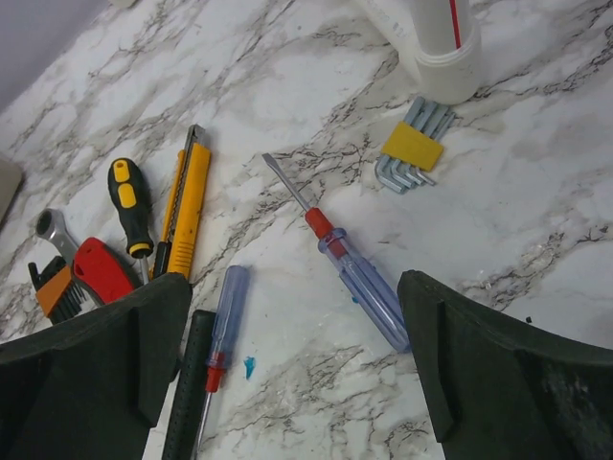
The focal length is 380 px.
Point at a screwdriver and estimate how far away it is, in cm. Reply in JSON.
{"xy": [128, 189], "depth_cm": 31.5}
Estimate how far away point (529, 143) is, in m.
0.207
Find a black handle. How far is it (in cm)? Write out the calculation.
Location: (188, 402)
Opposite edges: (177, 383), (204, 389)
Size in the image = √((204 - 177)² + (389 - 383)²) = 28 px
Physical size ≈ 1.9 cm
Depth = focal length × physical size / size in the image = 380 × 1.9 / 28 = 25.8 cm
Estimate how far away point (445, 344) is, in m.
0.102
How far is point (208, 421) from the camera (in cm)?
25.7
